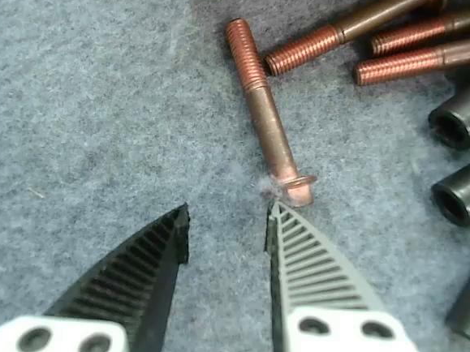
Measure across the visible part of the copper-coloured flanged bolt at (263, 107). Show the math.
Real size: about 7.4 cm
Edge pixels: (228, 26), (305, 204)
Apparent size = sqrt((305 - 228)^2 + (204 - 26)^2) = 194 px
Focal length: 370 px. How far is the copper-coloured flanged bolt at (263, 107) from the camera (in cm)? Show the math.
Depth = focal length * real size / apparent size = 370 * 7.4 / 194 = 14.1 cm
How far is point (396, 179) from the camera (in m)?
0.139
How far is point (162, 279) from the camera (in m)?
0.102
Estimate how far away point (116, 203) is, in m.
0.140
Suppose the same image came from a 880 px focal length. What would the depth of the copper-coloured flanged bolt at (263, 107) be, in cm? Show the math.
Depth = focal length * real size / apparent size = 880 * 7.4 / 194 = 33.6 cm
